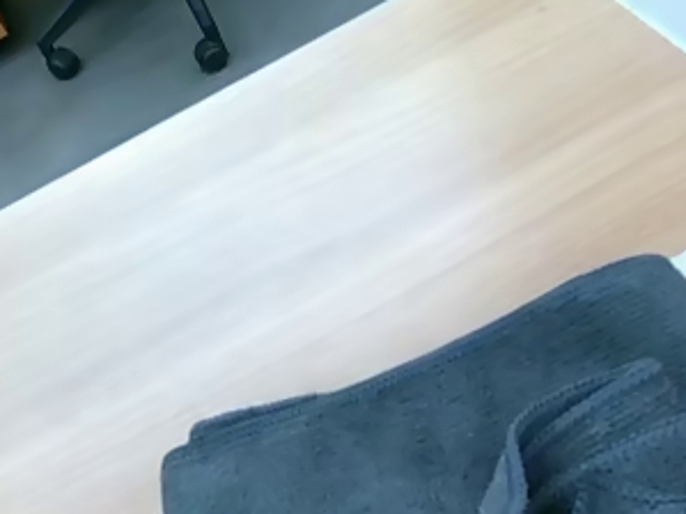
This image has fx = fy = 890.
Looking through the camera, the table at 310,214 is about 369 mm away.
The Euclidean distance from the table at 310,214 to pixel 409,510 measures 142 mm.
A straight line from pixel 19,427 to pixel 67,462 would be 31 mm long.
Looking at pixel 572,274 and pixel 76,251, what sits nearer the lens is pixel 572,274.
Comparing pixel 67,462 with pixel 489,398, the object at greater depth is pixel 67,462.
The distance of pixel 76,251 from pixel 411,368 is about 183 mm.
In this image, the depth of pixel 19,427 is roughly 343 mm.
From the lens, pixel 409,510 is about 269 mm away.
